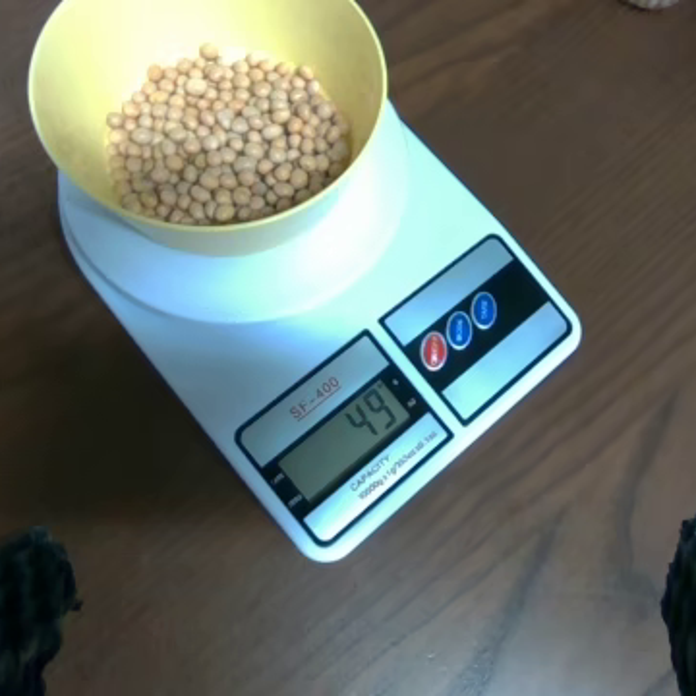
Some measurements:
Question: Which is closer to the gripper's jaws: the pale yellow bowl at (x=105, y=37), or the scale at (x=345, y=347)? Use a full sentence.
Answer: Of the pale yellow bowl at (x=105, y=37) and the scale at (x=345, y=347), the one closer to the gripper's fingertips is the scale.

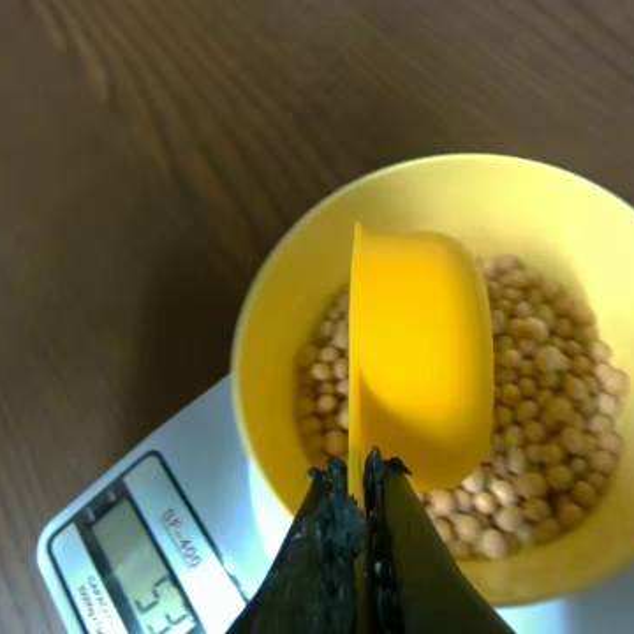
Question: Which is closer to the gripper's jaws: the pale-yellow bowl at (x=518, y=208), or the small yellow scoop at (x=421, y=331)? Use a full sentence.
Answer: Of the pale-yellow bowl at (x=518, y=208) and the small yellow scoop at (x=421, y=331), the one closer to the gripper's fingertips is the small yellow scoop.

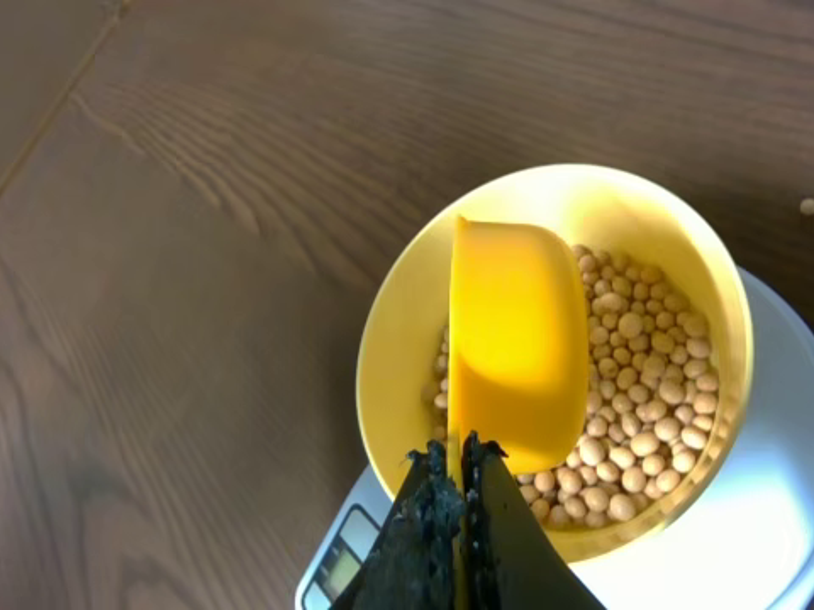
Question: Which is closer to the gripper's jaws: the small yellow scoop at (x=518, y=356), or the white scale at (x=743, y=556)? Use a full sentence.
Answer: Of the small yellow scoop at (x=518, y=356) and the white scale at (x=743, y=556), the one closer to the gripper's fingertips is the small yellow scoop.

